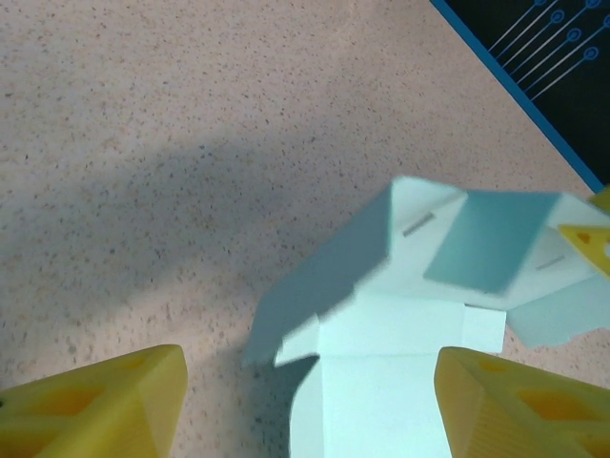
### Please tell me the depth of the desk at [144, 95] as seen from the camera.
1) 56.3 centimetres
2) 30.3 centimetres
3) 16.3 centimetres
2) 30.3 centimetres

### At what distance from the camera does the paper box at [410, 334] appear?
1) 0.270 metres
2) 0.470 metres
1) 0.270 metres

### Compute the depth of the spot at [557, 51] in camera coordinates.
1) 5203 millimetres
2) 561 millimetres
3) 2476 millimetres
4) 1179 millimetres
2) 561 millimetres

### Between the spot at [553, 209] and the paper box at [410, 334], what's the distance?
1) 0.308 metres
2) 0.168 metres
2) 0.168 metres

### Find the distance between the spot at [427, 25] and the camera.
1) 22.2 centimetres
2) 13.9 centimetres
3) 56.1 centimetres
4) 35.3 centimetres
3) 56.1 centimetres

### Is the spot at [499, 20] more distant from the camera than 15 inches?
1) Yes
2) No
1) Yes

